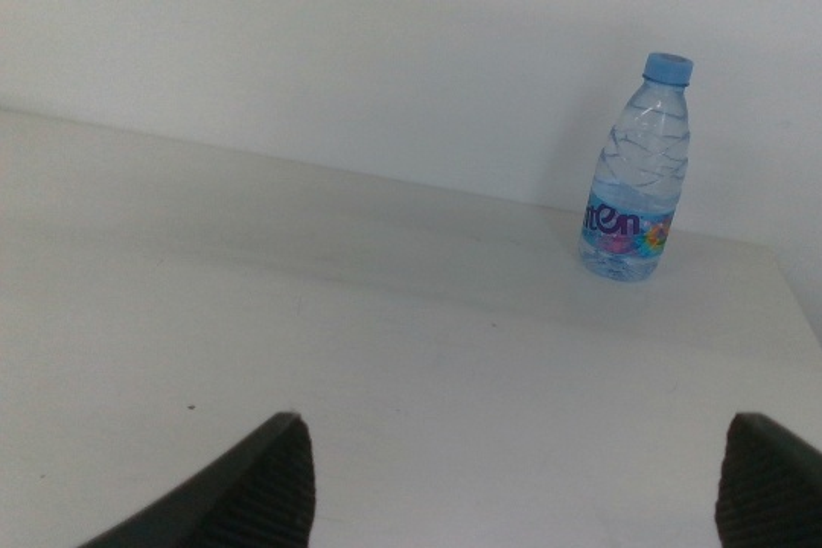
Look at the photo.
required lateral move for the bottle - Right.
TCP approach distance the bottle - 15 in.
